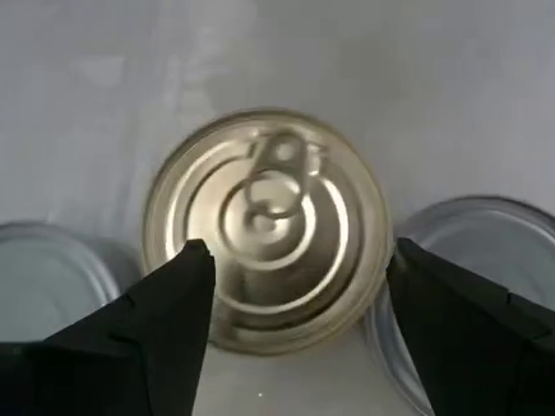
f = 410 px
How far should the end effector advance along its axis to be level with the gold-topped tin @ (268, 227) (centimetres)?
Approx. 4.0 cm
